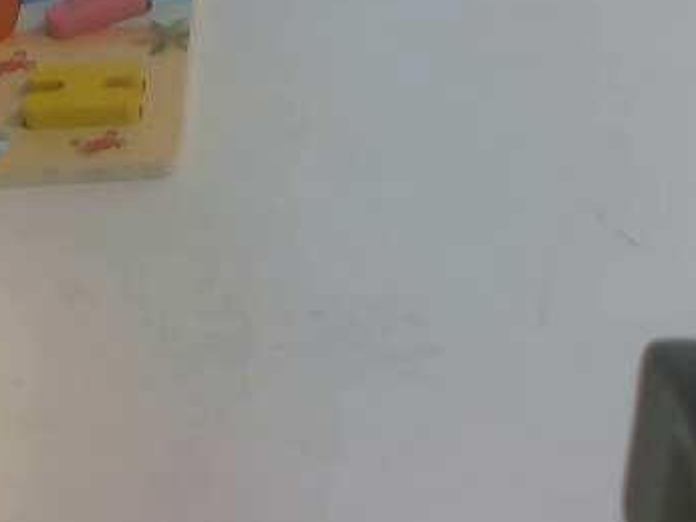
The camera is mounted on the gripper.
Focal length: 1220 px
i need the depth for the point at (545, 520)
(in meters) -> 0.260
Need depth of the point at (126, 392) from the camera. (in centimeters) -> 28.8
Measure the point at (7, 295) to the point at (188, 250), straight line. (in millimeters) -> 49
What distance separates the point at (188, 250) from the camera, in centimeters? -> 32.2
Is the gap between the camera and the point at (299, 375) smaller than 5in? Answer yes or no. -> No.
